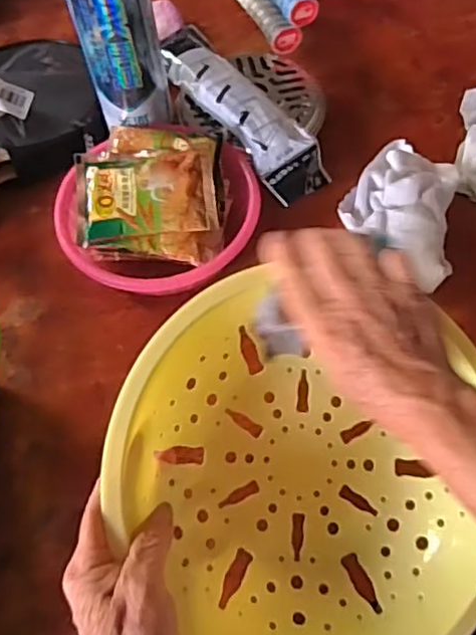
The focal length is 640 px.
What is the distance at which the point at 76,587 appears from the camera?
37.2cm

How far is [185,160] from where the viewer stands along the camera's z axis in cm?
53.9

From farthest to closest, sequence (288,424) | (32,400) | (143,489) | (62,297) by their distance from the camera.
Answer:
(62,297)
(32,400)
(288,424)
(143,489)

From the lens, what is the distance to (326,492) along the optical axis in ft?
1.515

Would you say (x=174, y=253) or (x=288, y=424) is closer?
(x=288, y=424)

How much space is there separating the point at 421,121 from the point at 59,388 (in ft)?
1.389

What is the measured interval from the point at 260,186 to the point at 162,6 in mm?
292

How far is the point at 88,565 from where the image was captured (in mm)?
376

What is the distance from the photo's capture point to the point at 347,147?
2.007 ft

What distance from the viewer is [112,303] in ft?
1.817

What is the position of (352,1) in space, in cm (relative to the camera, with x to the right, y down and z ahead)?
(13.6, -37.5, 71.8)

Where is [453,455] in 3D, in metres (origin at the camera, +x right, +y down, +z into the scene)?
(0.111, 0.069, 0.335)

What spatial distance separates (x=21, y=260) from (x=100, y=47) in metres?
0.202

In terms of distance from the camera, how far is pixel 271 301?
1.327ft

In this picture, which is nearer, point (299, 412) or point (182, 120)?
point (299, 412)

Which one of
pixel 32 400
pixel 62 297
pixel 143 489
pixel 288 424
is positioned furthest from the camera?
pixel 62 297

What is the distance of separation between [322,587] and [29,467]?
22.6 cm

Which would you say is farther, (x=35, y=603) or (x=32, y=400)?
(x=32, y=400)

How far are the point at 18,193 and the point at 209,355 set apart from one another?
11.47 inches

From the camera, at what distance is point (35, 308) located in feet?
1.843

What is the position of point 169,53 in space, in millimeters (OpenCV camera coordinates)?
(-67, -261, 610)

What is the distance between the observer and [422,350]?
0.366m

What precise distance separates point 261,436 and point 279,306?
0.111m
